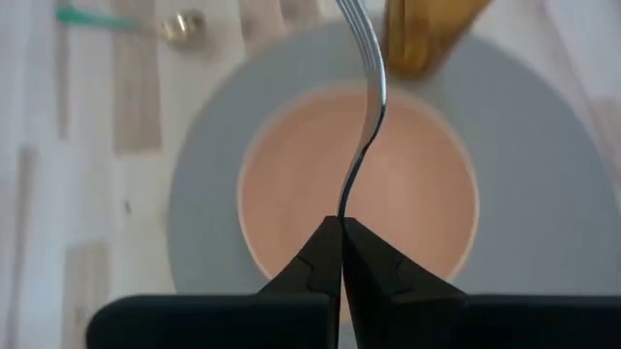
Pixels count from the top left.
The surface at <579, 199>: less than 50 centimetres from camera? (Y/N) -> Y
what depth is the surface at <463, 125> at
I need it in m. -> about 0.298 metres
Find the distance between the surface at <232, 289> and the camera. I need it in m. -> about 0.259 metres
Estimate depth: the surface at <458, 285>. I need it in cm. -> about 26.4 centimetres
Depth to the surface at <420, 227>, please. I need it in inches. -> about 9.7 inches
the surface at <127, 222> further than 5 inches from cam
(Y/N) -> Y
